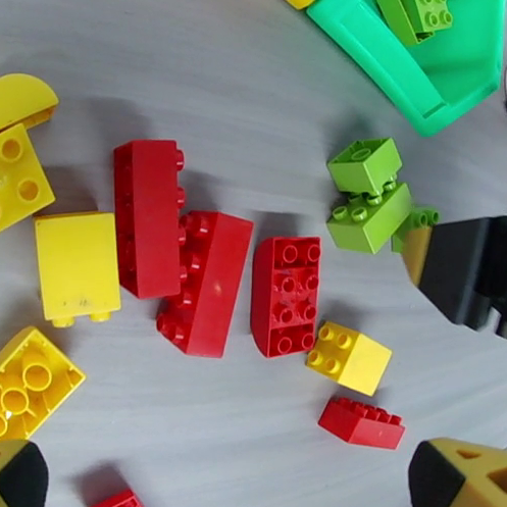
1. If the red lego at 194,319 were moved to the other side of the yellow lego at 29,379, which way would it travel in the picture, right or left?
Left
2. If the gripper moved sideways into the yellow lego at 29,379, which side of the gripper, left or right, would lead into the contact, as the camera sees it?
Left
